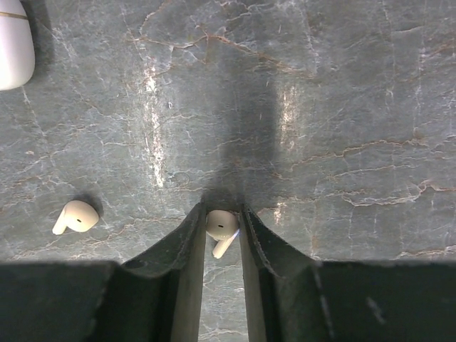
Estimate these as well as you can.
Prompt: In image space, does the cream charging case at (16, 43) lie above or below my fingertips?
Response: above

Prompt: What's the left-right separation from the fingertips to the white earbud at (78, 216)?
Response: left by 7.6 cm

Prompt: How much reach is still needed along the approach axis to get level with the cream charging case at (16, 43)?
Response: 3.2 cm

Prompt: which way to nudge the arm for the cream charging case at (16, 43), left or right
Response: left

